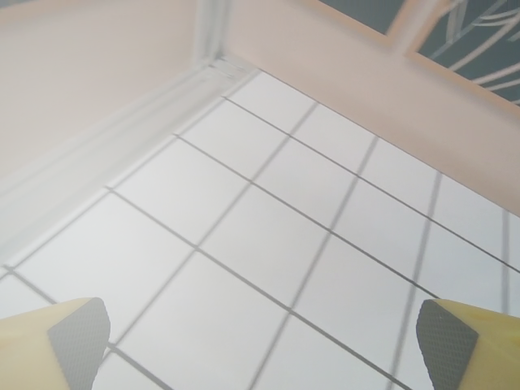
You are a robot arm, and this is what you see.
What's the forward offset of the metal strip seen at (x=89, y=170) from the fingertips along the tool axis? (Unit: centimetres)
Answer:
roughly 22.3 cm
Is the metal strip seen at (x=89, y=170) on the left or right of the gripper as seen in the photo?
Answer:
left
